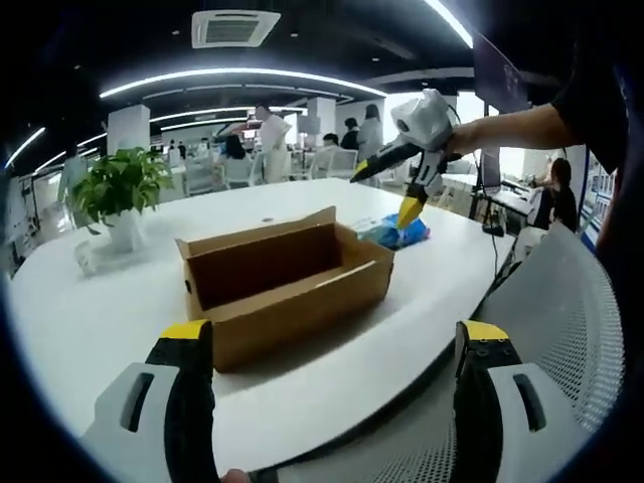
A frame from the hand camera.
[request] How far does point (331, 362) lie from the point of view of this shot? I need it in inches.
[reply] 9.2 inches
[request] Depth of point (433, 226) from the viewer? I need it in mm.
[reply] 667 millimeters
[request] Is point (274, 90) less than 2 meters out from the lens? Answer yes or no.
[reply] no
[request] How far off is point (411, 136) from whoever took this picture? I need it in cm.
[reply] 26.7 centimeters
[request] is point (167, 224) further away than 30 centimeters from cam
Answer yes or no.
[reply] yes
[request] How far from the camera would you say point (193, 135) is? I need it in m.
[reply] 5.155 meters
